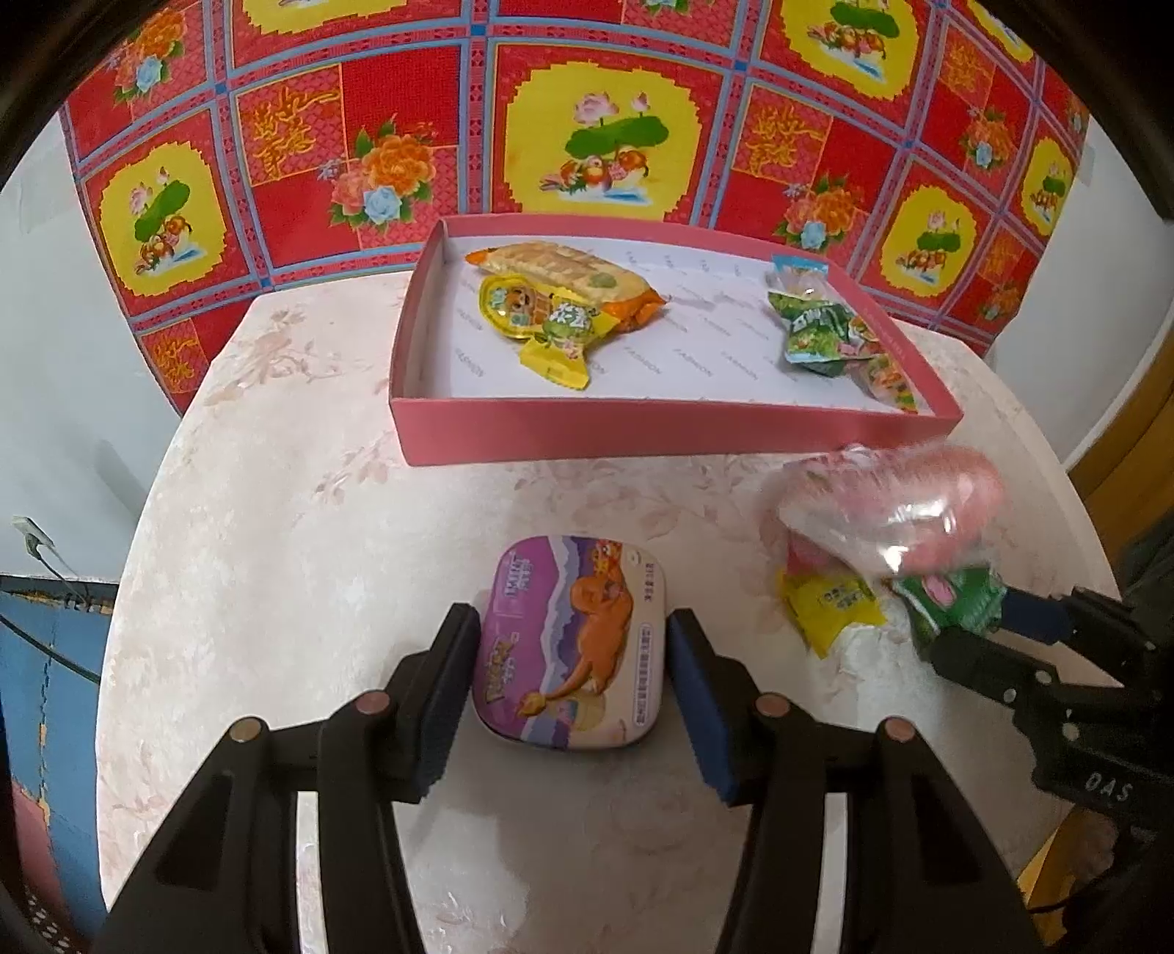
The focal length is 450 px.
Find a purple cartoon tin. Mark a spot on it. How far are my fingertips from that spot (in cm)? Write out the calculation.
Where the fingertips would meet: at (567, 616), depth ≈ 13.1 cm
Purple cartoon tin: at (572, 630), depth ≈ 10.9 cm
Ahead = object depth − fingertip depth = 10.9 − 13.1 = -2.2 cm
Right of the fingertips ≈ 0.1 cm
Down from the fingertips ≈ -0.2 cm
Straight-line distance = √(ahead² + right² + down²) = √((-2.2)² + 0.1² + (-0.2)²) = 2.2 cm
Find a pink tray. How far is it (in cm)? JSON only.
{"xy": [446, 415], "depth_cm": 13.7}
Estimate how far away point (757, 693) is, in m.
0.080
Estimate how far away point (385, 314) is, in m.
0.214
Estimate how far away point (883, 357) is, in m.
0.201
